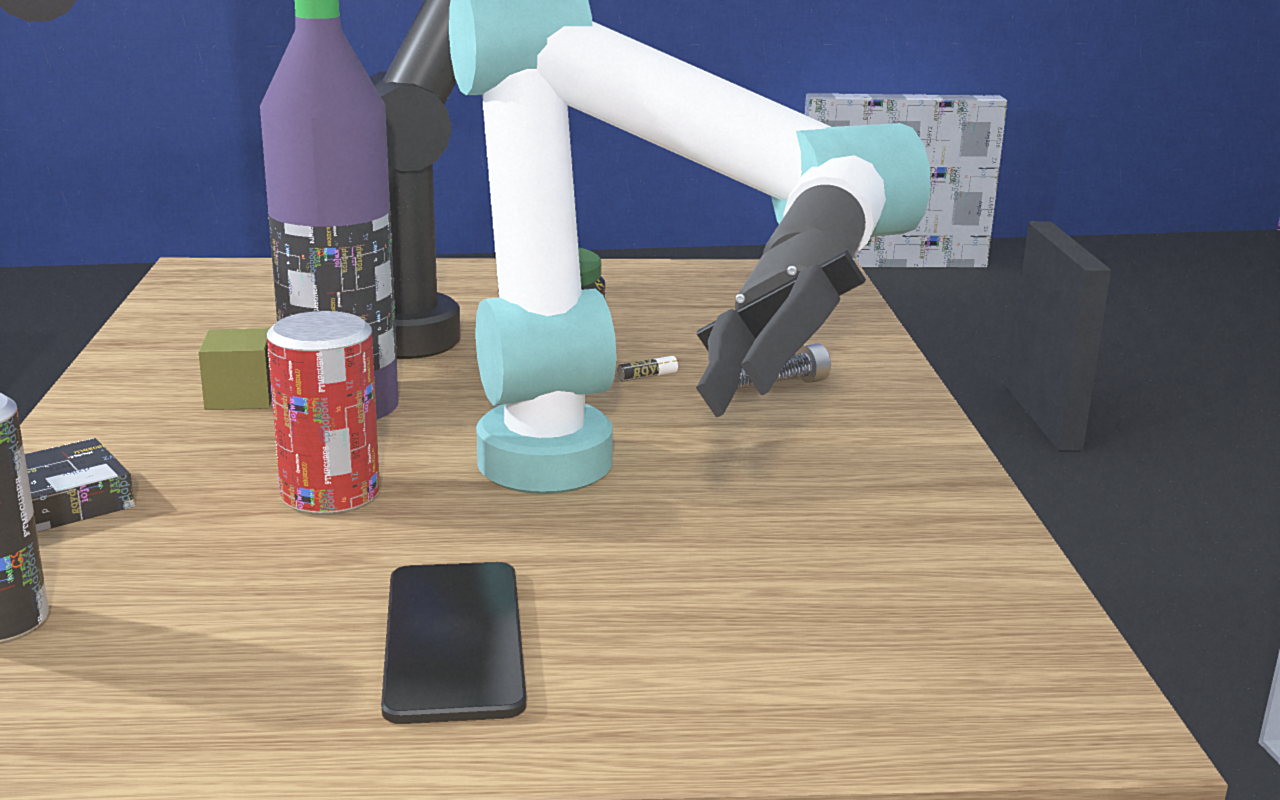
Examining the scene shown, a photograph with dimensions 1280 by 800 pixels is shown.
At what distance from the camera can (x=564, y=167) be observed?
3.103 feet

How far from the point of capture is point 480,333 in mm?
981

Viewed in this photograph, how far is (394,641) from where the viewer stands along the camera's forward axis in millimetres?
781

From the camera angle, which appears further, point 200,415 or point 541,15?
point 200,415

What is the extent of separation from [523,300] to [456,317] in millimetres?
285

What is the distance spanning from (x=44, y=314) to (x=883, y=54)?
2.163 metres

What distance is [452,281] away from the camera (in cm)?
140.1

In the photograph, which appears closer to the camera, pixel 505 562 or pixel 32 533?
pixel 32 533

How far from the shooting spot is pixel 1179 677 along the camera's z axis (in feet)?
6.382

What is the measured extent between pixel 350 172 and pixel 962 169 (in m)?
2.814

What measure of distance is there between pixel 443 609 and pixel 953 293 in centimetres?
285.1

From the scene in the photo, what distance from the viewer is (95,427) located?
3.466 ft

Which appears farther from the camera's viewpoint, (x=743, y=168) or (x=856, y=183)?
(x=743, y=168)

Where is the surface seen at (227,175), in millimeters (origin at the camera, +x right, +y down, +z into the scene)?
(-1024, -557, 3526)

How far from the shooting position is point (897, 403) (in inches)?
44.75

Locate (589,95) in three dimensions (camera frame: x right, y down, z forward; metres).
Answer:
(-0.033, -0.198, 0.925)

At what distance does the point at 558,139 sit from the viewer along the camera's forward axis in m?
0.940
